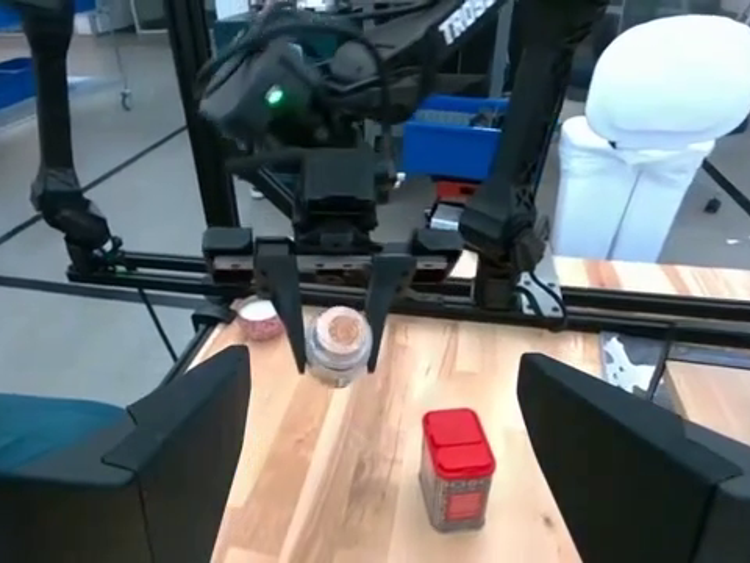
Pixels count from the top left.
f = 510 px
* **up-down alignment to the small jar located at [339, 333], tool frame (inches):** 3 down
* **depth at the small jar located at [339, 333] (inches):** 12
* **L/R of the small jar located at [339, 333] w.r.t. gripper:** left
